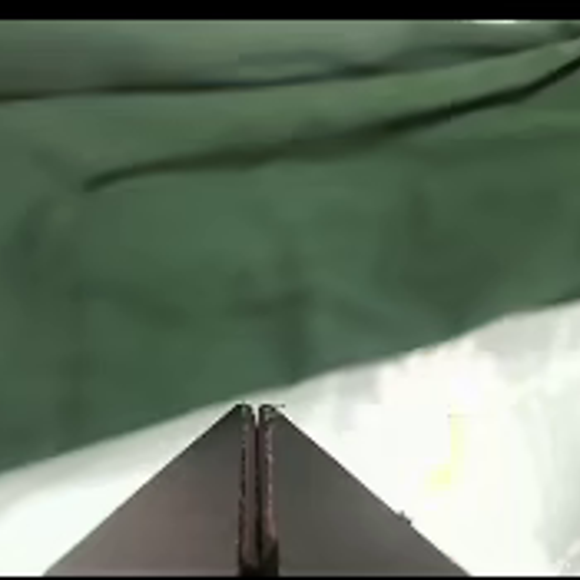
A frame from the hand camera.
- depth check: pixel [183, 343] beyond pixel [369, 101]?
- no
- Which of these two is further from the camera: pixel [409, 386], pixel [548, 280]?
- pixel [548, 280]
- Depth estimate for pixel [429, 187], please. Answer in cm.
- approx. 39.3 centimetres
- Can you tell how far pixel [382, 323] is from the camera? Answer in cm.
- approx. 37.4 centimetres
- Would you say pixel [319, 419] sits under 14 centimetres away from the camera?
- no
